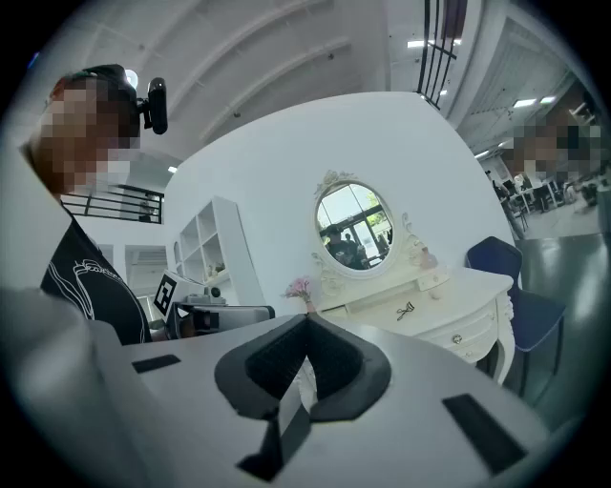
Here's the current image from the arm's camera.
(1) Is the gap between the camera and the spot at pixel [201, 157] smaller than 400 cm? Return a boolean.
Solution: true
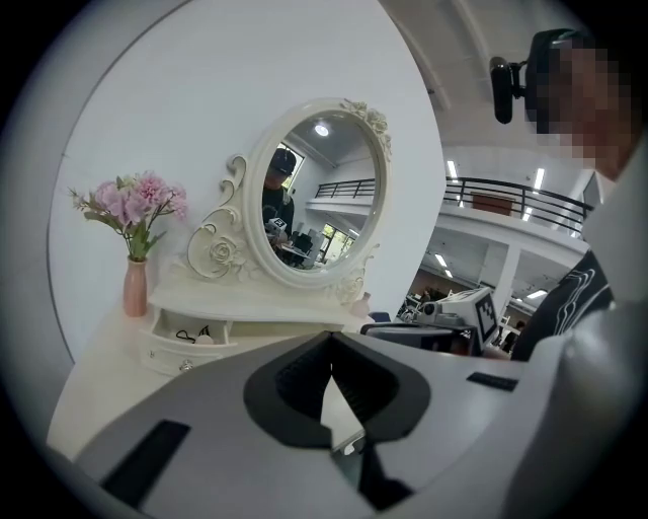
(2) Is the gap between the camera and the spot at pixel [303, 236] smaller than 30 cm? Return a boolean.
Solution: false
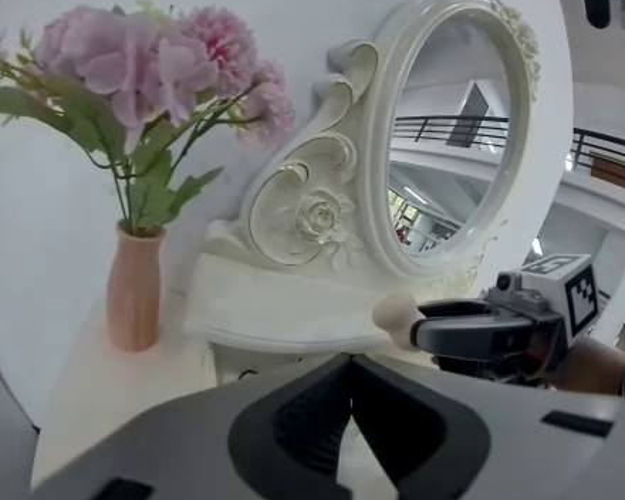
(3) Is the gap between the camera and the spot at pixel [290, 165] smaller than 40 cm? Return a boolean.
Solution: true
